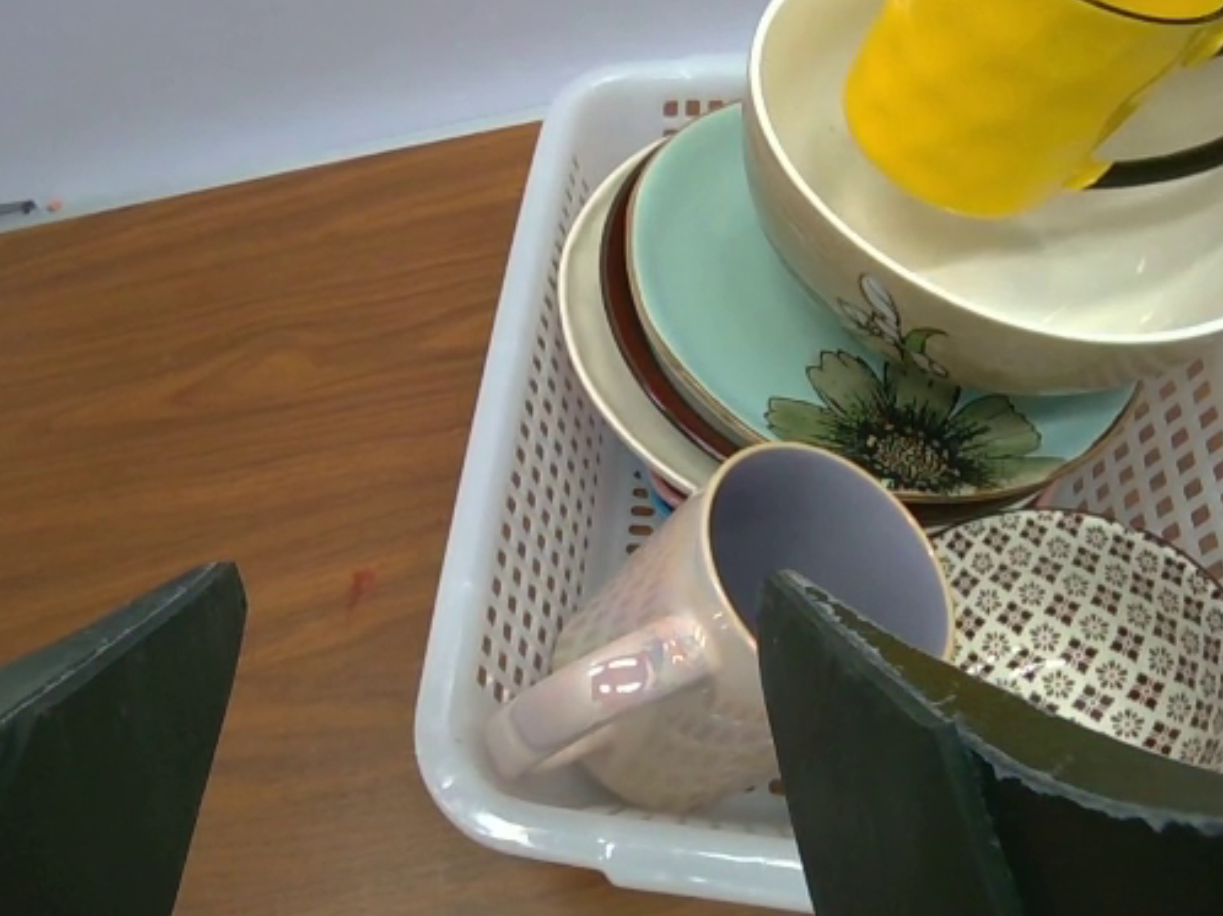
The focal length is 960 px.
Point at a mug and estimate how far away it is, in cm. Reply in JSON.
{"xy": [649, 698], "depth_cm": 25.2}
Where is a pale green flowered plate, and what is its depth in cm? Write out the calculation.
Pixel: (755, 349)
Endpoints: (634, 200), (1038, 488)
Size in pixels = √((1038 − 634)² + (488 − 200)²) = 496 px
Physical size ≈ 17.7 cm
Depth = focal length × physical size ÷ size in pixels = 960 × 17.7 ÷ 496 = 34.3 cm
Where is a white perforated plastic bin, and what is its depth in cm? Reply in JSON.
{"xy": [1207, 472], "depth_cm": 31.9}
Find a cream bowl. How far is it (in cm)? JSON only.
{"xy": [1081, 293], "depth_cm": 34.1}
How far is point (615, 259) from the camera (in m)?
0.368
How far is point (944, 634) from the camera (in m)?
0.279
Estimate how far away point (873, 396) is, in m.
0.351
